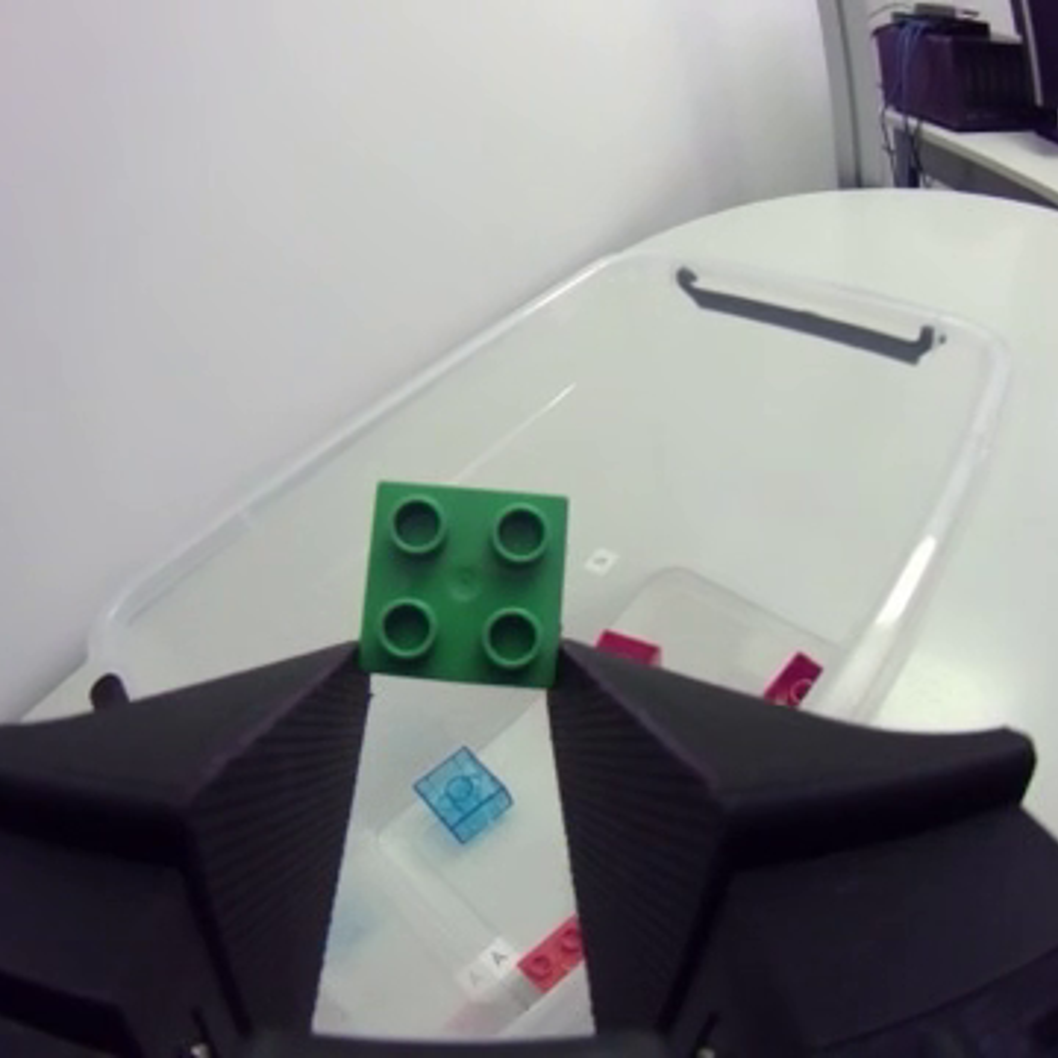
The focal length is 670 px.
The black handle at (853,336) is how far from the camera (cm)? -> About 22.2 cm
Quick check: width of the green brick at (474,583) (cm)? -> About 3.0 cm
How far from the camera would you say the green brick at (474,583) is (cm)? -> About 10.3 cm
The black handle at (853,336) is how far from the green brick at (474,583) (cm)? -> About 20.7 cm
